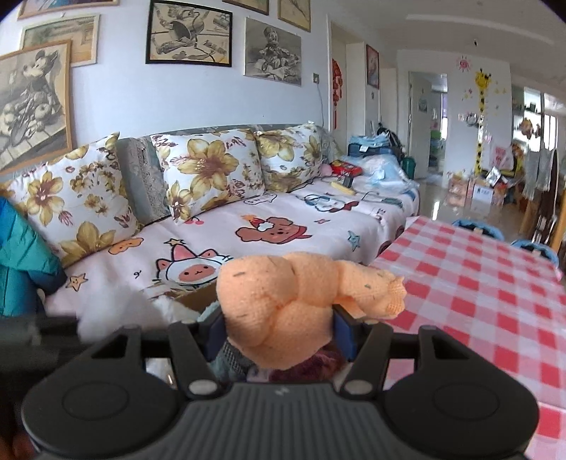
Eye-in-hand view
How far is the knobbly peach knit roll at x=283, y=301 from where the picture was taken (mm)? 114 millimetres.
How far is the point at x=301, y=61 from where the picture was taken (mm)? 1512 millimetres.
How far is the point at x=430, y=254 from where the picture was taken (mm)? 573 millimetres.
How far is the point at x=193, y=174 from where the picture was taken (mm)? 917 millimetres.
How far is the point at x=337, y=132 from where the picture was taken (mm)? 2476 millimetres.
How far is the point at x=221, y=92 from where the picture was taken (mm)? 1181 millimetres.
Is the point at x=145, y=87 nearer the camera than the point at x=379, y=136, or is it the reverse? The point at x=145, y=87.
